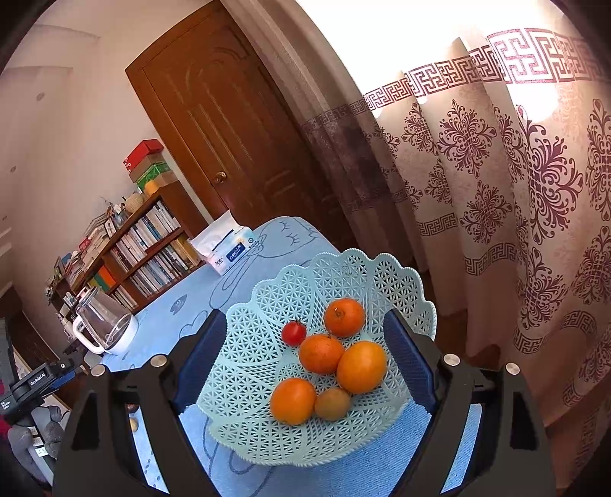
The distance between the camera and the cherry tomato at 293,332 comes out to 22.9 cm.
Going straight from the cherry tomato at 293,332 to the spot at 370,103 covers 55.5 cm.
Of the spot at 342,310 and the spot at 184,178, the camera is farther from the spot at 184,178.
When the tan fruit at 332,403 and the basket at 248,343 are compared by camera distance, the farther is the basket.
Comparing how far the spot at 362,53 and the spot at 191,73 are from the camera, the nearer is the spot at 362,53.
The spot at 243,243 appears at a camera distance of 53.0 cm.
